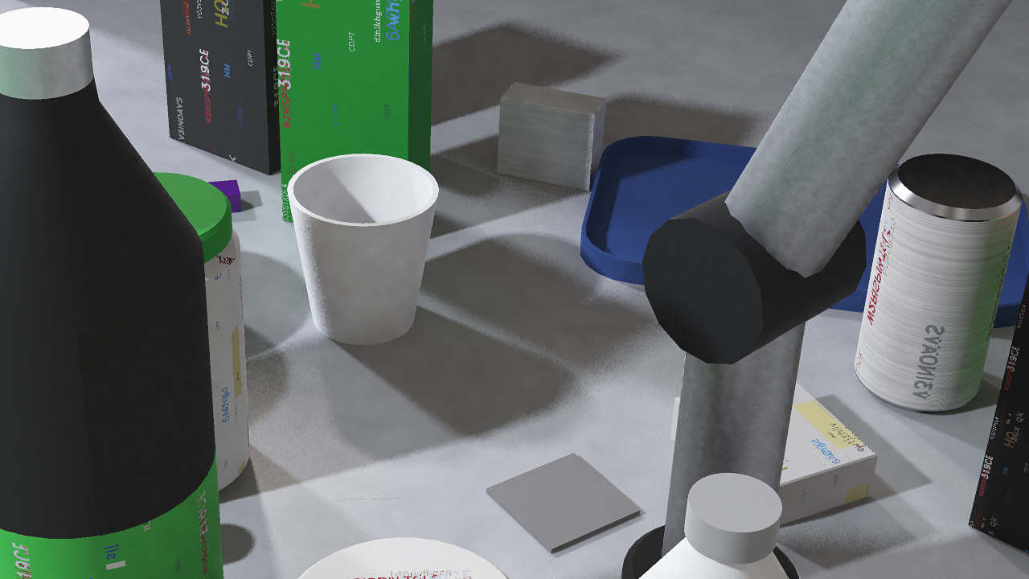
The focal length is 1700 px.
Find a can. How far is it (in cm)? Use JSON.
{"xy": [936, 281], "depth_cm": 84.2}
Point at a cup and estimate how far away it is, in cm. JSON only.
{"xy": [362, 258], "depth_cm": 87.9}
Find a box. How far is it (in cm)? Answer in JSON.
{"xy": [551, 136], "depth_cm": 106.4}
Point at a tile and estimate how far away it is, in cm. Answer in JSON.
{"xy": [563, 503], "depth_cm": 80.7}
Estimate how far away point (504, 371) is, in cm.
90.2
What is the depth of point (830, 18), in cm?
133.5
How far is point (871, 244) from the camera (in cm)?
102.8
